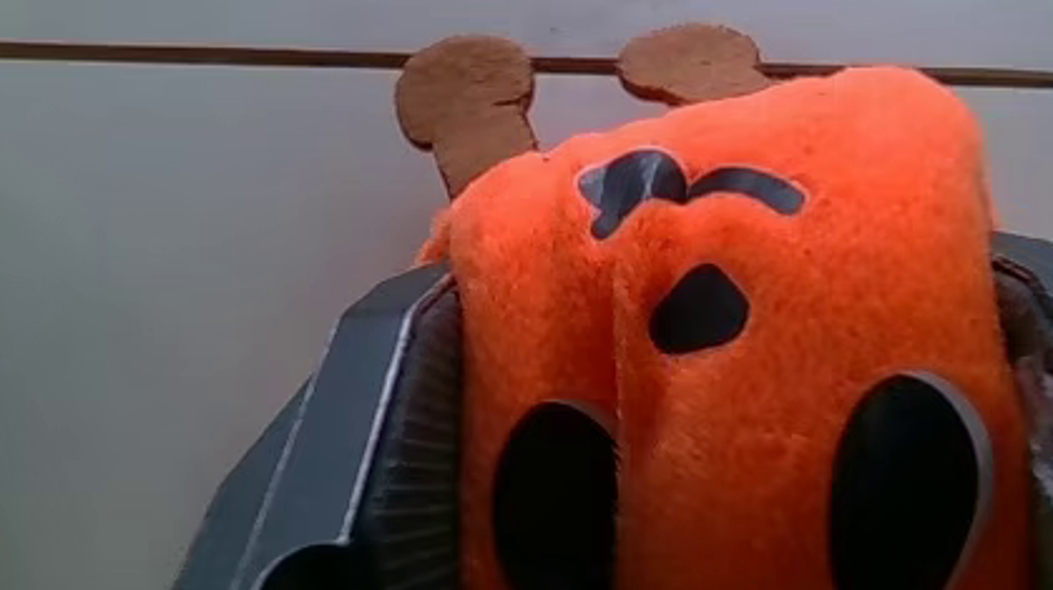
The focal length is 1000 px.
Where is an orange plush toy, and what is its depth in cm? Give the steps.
Position in the image: (745, 438)
Edge pixels: (467, 411), (1007, 361)
Size in pixels = sqrt((1007 - 467)**2 + (411 - 361)**2) = 542 px
Physical size ~ 4.3 cm
Depth = focal length * physical size / size in pixels = 1000 * 4.3 / 542 = 7.9 cm
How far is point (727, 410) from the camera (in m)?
0.075
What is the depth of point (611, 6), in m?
0.140
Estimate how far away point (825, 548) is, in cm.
7.2
